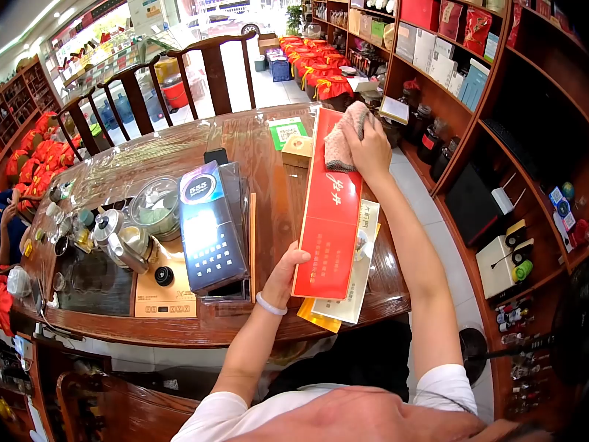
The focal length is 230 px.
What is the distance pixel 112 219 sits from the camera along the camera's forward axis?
1.418 ft

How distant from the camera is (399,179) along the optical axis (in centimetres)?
175.3

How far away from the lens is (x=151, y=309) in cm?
45.8

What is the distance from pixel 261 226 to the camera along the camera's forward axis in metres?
0.553

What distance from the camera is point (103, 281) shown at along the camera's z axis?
0.501 metres

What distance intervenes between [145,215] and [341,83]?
170.1 centimetres

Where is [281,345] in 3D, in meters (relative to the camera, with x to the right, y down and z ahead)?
(-0.052, 0.542, 0.878)

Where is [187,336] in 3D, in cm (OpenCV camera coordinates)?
(-23.0, 25.2, 40.6)

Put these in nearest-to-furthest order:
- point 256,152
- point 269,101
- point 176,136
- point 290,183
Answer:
point 290,183 → point 256,152 → point 176,136 → point 269,101

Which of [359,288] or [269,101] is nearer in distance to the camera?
[359,288]

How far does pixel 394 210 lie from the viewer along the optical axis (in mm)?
333

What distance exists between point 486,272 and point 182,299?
58.77 inches

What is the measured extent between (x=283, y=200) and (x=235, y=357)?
1.295 feet

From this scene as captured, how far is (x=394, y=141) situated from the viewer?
61.73 inches

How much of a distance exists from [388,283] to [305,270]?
0.232m

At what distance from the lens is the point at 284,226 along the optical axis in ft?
1.787

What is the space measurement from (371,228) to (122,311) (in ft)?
2.193

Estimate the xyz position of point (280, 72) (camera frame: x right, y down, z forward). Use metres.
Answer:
(-0.147, -1.702, 2.190)

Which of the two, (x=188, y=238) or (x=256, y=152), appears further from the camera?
(x=256, y=152)

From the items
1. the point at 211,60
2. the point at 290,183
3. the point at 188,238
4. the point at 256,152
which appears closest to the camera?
the point at 188,238

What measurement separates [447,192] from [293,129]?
1174mm

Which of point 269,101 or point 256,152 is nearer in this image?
point 256,152

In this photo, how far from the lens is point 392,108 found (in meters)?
1.369
